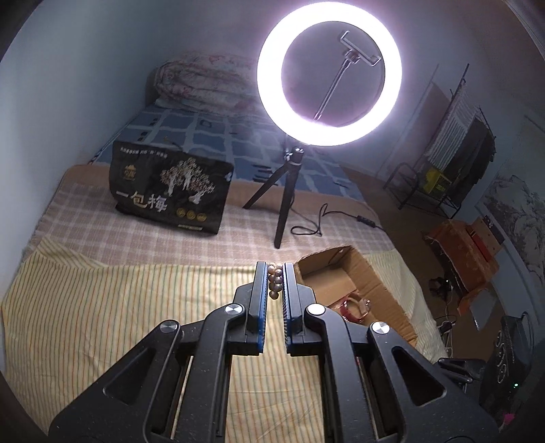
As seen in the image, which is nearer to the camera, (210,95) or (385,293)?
(385,293)

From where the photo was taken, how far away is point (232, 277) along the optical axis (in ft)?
1.127

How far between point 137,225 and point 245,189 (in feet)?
0.950

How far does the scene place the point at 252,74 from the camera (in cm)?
84.1

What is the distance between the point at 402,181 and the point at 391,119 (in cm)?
85.9

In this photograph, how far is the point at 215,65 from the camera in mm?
771

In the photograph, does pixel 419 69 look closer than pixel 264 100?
No

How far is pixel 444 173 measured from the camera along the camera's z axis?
175.6 centimetres

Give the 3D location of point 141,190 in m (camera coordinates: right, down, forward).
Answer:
(-0.236, -0.044, 0.321)

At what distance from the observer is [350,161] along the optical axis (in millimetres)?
2006

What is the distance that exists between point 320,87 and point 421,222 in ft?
6.913

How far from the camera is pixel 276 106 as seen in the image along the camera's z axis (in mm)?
280

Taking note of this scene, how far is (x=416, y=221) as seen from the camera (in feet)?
5.667

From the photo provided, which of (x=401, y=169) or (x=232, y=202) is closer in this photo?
(x=232, y=202)

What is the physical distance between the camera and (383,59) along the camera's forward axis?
0.235 meters

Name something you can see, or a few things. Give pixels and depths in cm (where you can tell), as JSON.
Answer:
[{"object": "pearl necklace", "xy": [275, 280]}, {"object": "folded quilt", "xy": [201, 81], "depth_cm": 81.2}]

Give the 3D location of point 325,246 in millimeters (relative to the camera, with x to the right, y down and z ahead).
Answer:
(125, 76, 490)

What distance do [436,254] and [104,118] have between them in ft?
7.395
